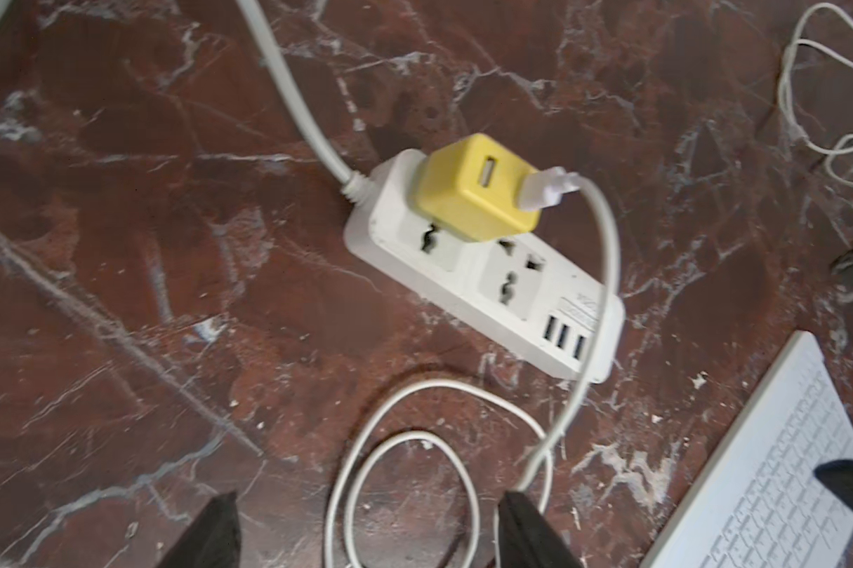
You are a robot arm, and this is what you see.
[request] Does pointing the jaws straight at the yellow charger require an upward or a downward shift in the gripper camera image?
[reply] up
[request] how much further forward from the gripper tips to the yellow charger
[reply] 109mm
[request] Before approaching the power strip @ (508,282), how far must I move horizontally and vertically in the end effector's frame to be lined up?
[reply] 71mm right, 32mm down
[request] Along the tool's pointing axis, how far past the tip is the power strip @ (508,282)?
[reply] 142mm
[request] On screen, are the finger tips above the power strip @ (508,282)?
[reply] no
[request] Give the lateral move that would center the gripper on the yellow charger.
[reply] 40mm right
